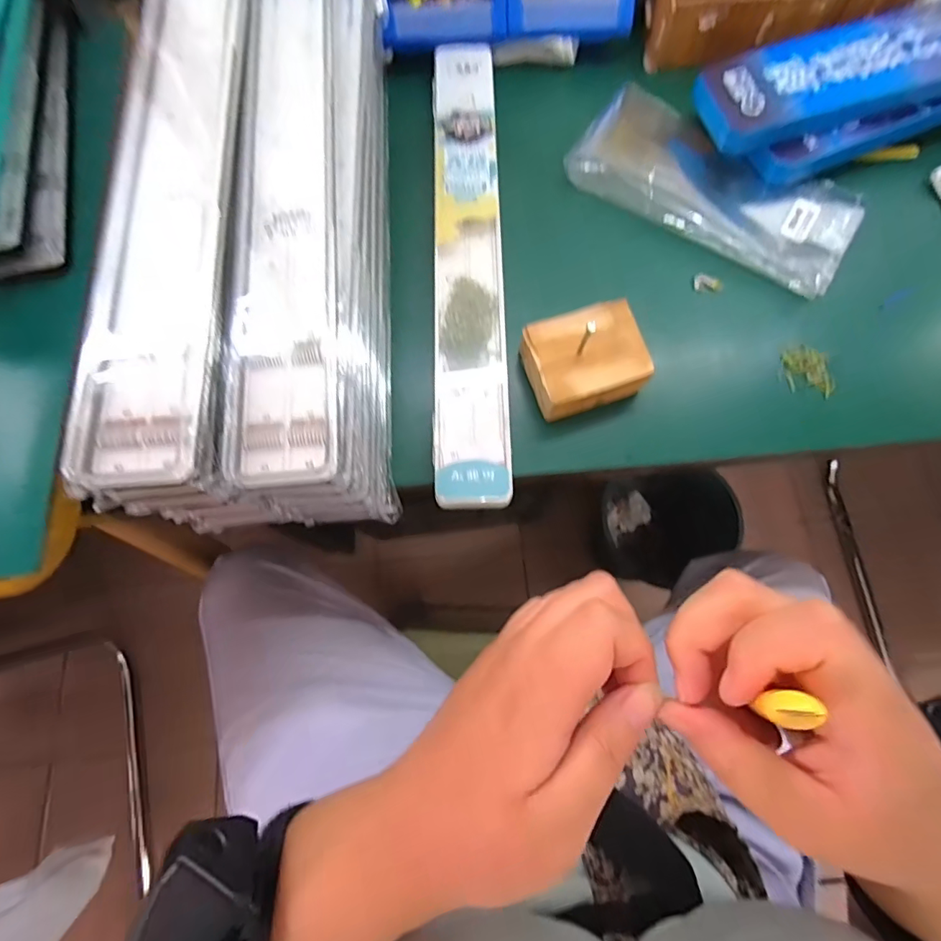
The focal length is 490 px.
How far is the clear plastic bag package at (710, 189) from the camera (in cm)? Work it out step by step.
Opposite edges: (589, 128), (845, 255)
Real span ≈ 26.1 cm
Apparent span = sqrt((845 - 589)^2 + (255 - 128)^2) = 286 px
Distance from the camera = focal length * real span / apparent span = 490 * 26.1 / 286 = 44.7 cm
